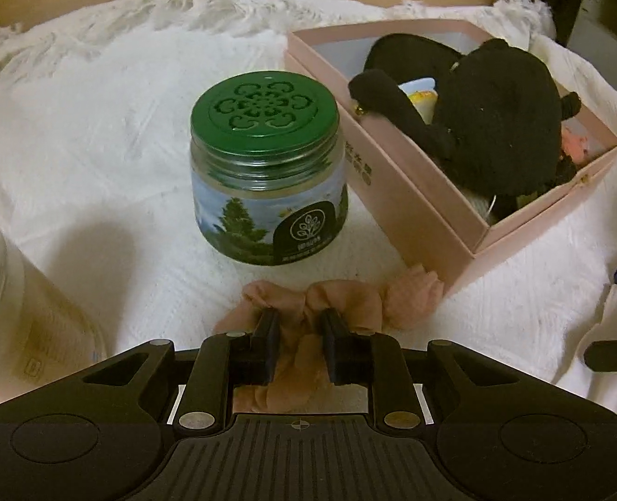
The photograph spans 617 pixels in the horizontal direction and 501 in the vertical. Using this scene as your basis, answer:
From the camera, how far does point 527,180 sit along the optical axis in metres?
0.142

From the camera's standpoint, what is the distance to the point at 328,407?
151 millimetres

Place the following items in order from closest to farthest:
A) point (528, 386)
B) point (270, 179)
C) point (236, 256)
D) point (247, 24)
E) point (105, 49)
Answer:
point (528, 386), point (270, 179), point (236, 256), point (105, 49), point (247, 24)

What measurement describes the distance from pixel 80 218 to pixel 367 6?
319 mm

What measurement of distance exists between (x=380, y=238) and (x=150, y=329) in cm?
14.0

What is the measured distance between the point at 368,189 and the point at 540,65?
12.6 cm

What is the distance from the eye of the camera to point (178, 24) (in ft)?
0.683

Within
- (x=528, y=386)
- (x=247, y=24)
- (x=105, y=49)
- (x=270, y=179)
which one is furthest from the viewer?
(x=247, y=24)

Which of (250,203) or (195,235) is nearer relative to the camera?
(250,203)

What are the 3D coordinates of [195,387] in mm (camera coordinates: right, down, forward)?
(-26, 32, 72)

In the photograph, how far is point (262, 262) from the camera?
0.562ft

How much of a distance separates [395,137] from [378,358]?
0.365 feet

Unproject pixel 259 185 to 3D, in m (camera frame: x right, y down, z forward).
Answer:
(-0.020, -0.026, 0.137)

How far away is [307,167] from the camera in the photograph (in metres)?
0.139

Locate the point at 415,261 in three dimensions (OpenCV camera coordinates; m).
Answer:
(0.058, 0.006, 0.184)

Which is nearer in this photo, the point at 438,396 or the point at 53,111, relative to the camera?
the point at 438,396

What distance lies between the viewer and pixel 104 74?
20.2 centimetres

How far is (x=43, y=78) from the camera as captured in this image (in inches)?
7.31

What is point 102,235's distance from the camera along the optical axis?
0.651 feet

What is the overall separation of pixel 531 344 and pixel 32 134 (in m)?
0.373

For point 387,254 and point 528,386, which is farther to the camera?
point 387,254

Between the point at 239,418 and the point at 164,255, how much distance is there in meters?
0.153

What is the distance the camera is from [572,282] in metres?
0.187
